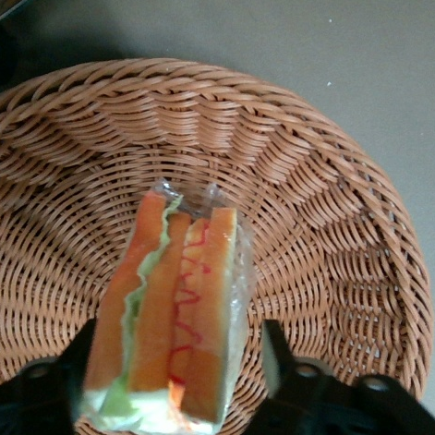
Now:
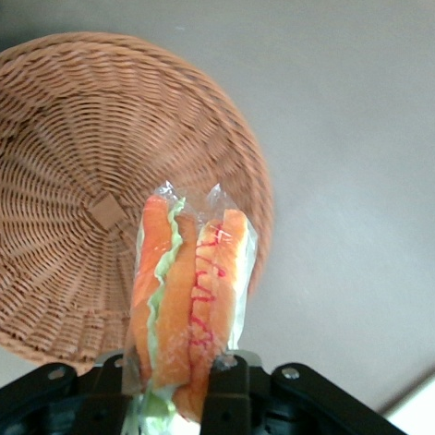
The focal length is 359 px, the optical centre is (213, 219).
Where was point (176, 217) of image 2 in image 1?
moved
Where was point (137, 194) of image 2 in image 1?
hidden
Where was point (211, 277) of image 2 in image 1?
moved
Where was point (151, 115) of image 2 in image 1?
[263, 201]
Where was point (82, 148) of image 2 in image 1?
hidden
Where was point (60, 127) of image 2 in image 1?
[122, 189]
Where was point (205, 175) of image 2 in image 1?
[316, 300]
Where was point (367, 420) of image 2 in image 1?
on the gripper
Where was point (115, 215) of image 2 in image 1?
hidden
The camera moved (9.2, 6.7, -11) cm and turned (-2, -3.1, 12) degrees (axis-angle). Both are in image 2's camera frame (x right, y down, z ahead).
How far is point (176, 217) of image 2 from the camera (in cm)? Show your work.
In image 1: it moved, so can't triangulate
Depth ~ 15.4 cm
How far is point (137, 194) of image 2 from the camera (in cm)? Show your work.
In image 1: hidden, so can't triangulate
Depth ~ 33.1 cm
